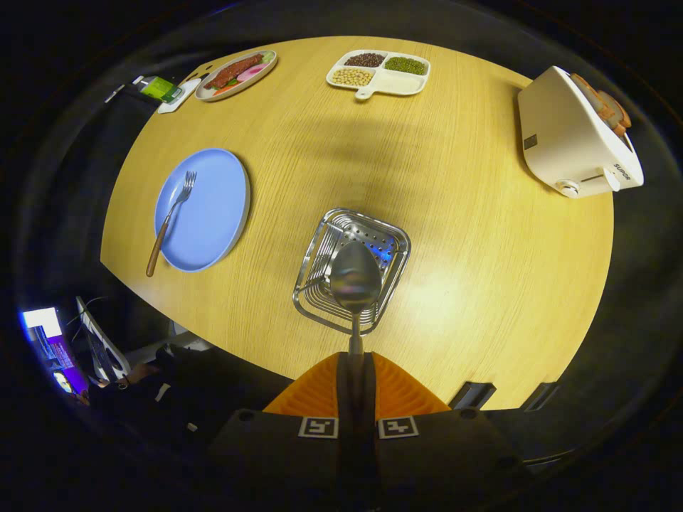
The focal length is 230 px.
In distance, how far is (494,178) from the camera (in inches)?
9.41

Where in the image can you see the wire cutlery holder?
(380, 237)

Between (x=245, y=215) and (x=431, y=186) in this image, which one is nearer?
(x=431, y=186)

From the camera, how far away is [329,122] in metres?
0.289

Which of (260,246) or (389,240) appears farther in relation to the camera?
(260,246)

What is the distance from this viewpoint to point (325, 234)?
0.276 meters

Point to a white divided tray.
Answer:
[379,72]

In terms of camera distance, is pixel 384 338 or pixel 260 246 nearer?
pixel 384 338

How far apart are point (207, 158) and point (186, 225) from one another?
134mm

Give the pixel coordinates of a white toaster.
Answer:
(573, 139)

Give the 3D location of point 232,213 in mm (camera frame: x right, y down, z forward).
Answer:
(-161, -72, 313)

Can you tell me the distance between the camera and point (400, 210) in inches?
10.75

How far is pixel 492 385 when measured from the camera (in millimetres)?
238

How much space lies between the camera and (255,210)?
320 mm

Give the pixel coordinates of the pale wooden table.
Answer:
(452, 213)

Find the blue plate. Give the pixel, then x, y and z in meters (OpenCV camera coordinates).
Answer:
(210, 210), at (-0.209, -0.085, 0.325)

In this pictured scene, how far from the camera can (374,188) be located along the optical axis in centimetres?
27.9

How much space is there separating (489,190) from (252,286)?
1.189 feet

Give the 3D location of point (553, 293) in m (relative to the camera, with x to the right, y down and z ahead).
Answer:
(0.295, 0.056, 0.221)

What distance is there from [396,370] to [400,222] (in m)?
0.208

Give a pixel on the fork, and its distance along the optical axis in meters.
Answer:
[159, 244], 0.304 meters

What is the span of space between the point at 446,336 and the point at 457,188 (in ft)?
0.721

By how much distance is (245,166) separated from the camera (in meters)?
0.322
